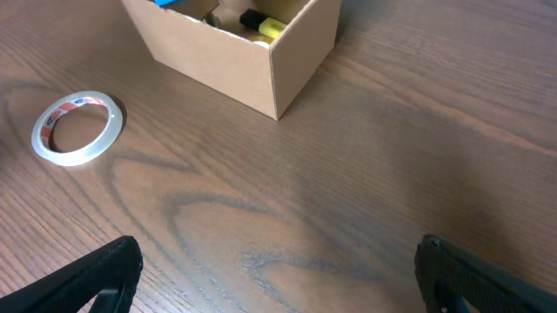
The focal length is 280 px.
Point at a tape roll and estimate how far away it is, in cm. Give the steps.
Pixel: (70, 159)
Opposite edges: (46, 159), (109, 96)
Size in the image = sqrt((109 - 46)^2 + (159 - 96)^2) = 89 px
Physical size: about 9.3 cm
Depth = focal length * physical size / size in the image = 280 * 9.3 / 89 = 29.3 cm
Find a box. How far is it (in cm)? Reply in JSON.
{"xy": [259, 74], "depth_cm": 25.7}
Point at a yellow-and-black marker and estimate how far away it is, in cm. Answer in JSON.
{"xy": [254, 20], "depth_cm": 37.5}
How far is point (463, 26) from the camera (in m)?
0.362
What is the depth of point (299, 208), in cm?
26.4
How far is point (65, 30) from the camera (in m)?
0.408
